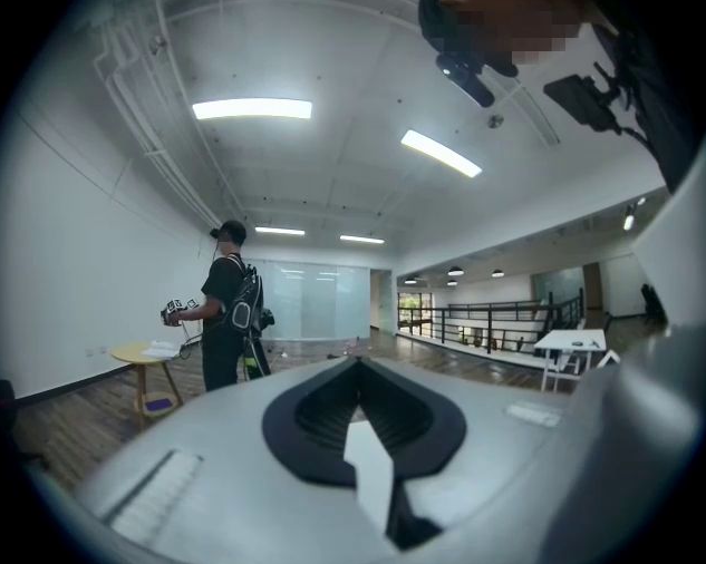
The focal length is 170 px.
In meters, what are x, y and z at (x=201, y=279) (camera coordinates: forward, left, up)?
(3.013, 3.379, 0.049)

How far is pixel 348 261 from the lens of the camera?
5102mm

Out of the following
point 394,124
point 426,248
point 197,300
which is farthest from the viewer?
point 426,248

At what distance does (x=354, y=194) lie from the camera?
3587 millimetres

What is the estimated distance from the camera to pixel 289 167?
106.16 inches

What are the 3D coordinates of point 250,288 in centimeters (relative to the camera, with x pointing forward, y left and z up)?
(95.0, 63.5, -4.0)

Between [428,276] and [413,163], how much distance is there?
3425mm

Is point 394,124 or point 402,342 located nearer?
point 394,124

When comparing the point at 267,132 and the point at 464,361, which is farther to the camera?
the point at 464,361

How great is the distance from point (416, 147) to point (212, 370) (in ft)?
8.17

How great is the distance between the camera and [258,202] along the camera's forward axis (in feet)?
11.80

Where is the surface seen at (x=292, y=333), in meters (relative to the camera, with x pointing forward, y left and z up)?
(4.344, 1.639, -1.418)

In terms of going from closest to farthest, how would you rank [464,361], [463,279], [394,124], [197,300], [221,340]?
[221,340]
[394,124]
[464,361]
[197,300]
[463,279]

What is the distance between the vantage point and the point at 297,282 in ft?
15.10

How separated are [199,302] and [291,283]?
2.36 metres

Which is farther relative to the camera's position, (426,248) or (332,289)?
(332,289)

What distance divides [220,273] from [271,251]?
410.4 centimetres

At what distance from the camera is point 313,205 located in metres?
3.99

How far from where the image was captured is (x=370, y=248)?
5.37 m

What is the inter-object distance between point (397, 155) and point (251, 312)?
312.6cm

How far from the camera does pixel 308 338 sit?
4.45m

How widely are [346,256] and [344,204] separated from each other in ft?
5.33

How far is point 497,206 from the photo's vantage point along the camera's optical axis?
2.27 meters
